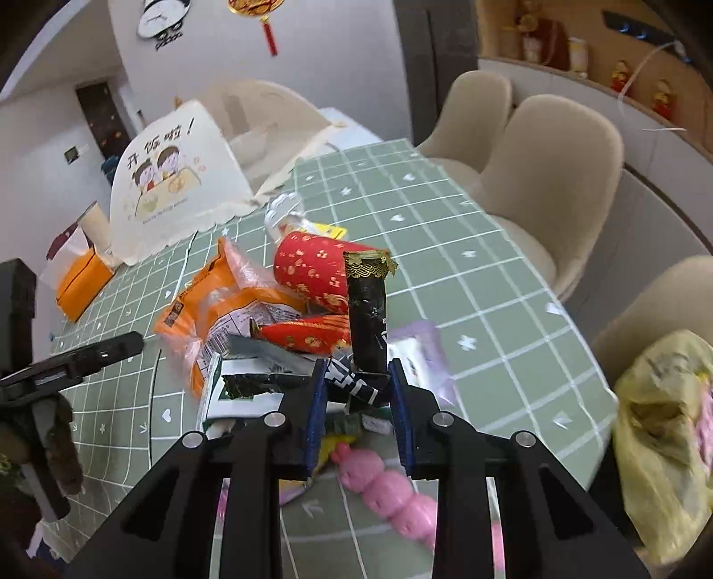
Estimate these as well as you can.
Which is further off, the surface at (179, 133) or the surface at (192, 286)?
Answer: surface at (179, 133)
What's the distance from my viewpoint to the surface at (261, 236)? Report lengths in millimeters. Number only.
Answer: 366
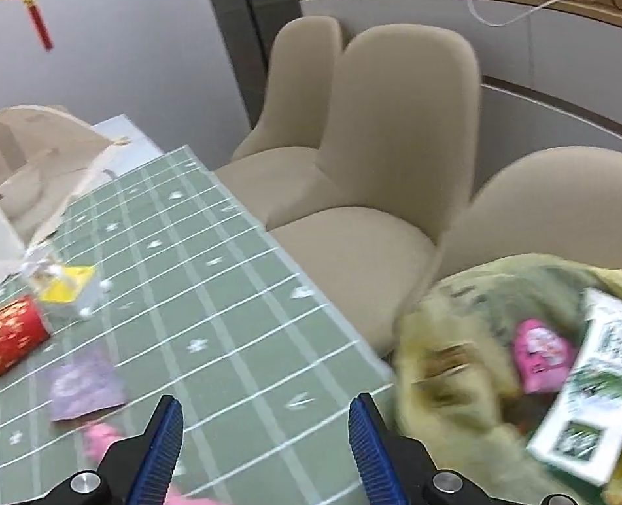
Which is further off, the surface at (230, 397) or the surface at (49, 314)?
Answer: surface at (49, 314)
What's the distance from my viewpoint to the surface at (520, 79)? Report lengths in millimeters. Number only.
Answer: 700
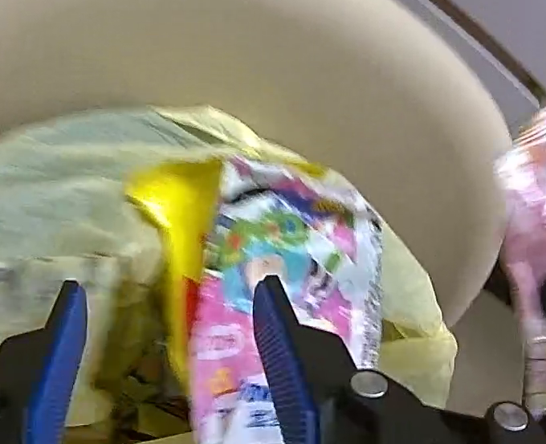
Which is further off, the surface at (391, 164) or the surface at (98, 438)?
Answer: surface at (391, 164)
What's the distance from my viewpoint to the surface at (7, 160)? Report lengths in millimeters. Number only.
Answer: 159
